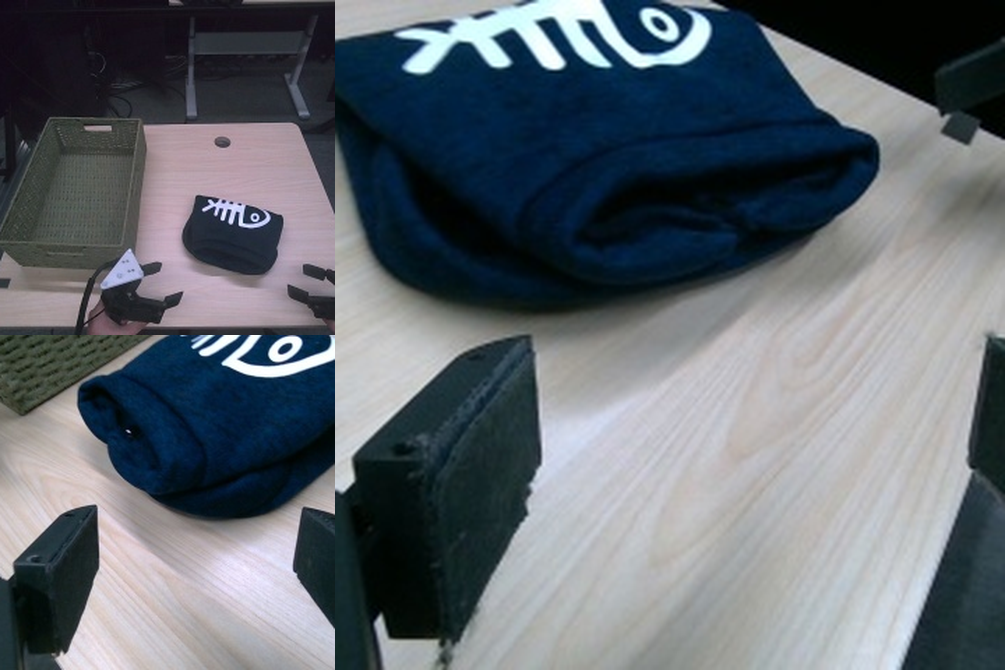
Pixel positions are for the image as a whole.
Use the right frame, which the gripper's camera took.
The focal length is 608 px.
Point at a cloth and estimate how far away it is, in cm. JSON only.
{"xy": [587, 154], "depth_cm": 21.2}
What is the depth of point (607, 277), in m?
0.203
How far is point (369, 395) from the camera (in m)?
0.182
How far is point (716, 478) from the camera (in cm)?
19.0
